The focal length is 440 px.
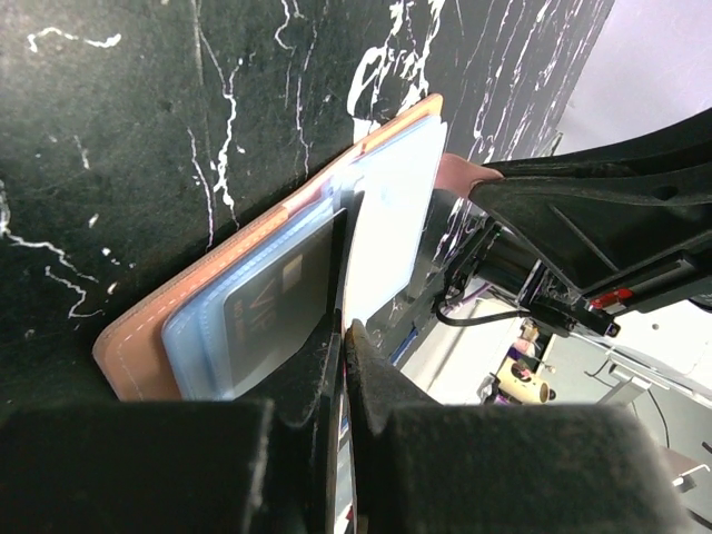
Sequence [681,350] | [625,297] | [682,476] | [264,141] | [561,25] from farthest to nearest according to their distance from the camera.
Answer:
1. [682,476]
2. [681,350]
3. [561,25]
4. [625,297]
5. [264,141]

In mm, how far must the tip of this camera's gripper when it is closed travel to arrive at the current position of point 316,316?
13

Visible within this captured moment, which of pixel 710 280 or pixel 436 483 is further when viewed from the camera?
pixel 710 280

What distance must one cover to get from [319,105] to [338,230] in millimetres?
40

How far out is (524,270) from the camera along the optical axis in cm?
46.8

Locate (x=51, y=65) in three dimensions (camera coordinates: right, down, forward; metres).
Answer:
(-0.042, -0.029, 0.061)

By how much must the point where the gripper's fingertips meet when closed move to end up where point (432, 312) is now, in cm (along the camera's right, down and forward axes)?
(8.7, 2.4, 29.4)

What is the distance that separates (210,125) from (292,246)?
0.041m

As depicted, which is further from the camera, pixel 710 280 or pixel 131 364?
pixel 710 280

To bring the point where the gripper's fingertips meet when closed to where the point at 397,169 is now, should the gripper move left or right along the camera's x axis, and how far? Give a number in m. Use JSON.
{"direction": "right", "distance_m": 0.020}

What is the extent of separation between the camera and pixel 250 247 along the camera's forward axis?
0.112 meters

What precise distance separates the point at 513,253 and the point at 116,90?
0.456 metres

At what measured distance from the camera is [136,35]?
6.8cm

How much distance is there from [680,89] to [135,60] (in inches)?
26.31

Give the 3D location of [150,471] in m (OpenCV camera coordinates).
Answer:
(-0.014, 0.014, 0.031)

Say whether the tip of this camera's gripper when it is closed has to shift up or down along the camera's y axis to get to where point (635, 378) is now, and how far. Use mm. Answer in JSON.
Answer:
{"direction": "down", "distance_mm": 176}

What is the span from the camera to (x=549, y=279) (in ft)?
1.450

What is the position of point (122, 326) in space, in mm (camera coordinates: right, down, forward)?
(-45, 11, 87)

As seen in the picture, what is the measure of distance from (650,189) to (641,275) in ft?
0.141

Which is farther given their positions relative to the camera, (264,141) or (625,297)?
(625,297)

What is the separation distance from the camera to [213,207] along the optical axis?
10.2cm

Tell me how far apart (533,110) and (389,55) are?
316 mm

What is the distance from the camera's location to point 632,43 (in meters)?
0.534

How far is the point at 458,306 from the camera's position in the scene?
498 mm

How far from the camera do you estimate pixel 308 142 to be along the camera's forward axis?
0.123 meters

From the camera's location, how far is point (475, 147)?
282mm

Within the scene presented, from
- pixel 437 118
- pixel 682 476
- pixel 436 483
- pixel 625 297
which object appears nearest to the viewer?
pixel 436 483
